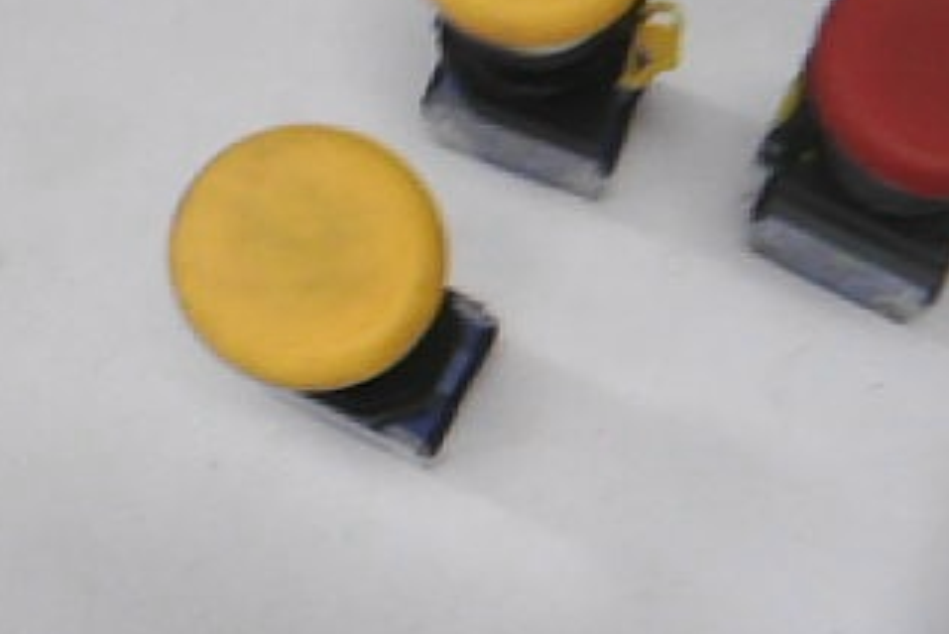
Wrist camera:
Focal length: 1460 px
(1) Estimate the distance between the camera and the yellow button at (304, 239). [centimeters] Return JSON.
Solution: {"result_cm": 20.3}
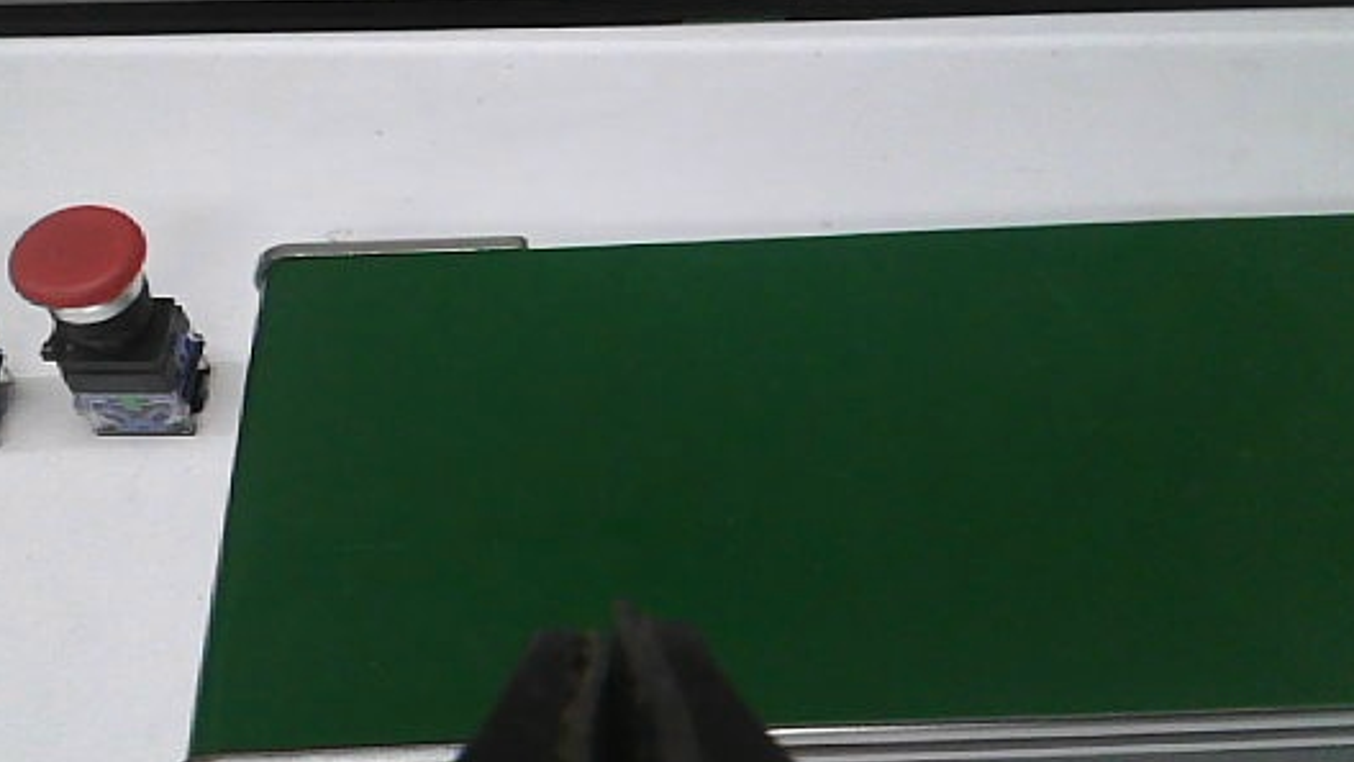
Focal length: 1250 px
(2) Estimate the distance between the camera and the round red-capped push button at (78, 257). [centimeters] Return JSON.
Solution: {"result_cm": 36.3}
